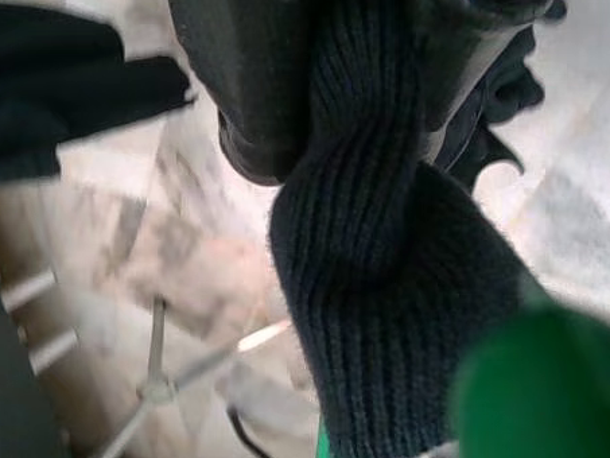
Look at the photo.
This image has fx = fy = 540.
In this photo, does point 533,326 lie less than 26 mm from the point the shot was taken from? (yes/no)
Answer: No
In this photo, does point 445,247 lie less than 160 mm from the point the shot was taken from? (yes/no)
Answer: Yes
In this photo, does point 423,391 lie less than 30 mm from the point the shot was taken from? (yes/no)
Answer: No
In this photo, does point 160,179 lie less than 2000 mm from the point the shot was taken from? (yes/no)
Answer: Yes
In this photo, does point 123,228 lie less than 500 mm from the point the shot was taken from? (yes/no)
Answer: No
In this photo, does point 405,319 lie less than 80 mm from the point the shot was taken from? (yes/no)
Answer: Yes
